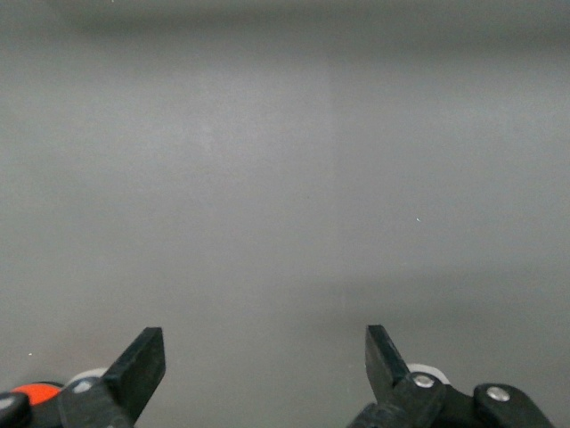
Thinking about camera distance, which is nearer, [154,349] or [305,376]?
[154,349]

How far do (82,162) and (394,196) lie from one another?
53.4 centimetres

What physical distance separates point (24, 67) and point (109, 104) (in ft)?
0.498

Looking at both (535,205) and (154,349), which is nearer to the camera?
(154,349)

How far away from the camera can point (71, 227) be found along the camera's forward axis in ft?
1.949

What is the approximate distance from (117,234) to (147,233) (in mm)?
53

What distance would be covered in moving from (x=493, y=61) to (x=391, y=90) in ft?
0.575

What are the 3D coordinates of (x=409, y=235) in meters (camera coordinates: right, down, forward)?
(0.208, 0.031, 0.590)

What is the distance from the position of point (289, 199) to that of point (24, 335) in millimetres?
531

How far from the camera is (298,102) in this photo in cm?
57.4

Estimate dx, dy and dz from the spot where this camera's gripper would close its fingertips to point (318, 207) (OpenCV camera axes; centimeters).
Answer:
(6.2, -8.0, 42.3)

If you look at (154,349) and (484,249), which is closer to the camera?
(154,349)

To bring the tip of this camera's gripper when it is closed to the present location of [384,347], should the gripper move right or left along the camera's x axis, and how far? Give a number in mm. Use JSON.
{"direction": "right", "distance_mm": 46}

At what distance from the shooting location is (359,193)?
58.5 cm

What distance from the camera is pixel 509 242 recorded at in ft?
1.935

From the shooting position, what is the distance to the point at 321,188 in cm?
58.5

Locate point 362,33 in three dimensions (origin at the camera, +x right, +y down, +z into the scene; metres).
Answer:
(0.122, -0.303, 0.564)

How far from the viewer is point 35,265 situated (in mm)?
600

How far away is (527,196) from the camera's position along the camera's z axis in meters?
0.584

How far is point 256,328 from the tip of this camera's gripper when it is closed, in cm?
46.3

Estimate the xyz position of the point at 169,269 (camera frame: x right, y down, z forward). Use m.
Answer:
(-0.205, 0.090, 0.599)

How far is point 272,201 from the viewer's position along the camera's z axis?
23.13 inches

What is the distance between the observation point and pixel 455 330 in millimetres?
603

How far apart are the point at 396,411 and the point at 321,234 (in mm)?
506

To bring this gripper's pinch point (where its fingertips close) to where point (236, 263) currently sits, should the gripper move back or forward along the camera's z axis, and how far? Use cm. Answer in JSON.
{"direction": "forward", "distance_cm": 43.2}
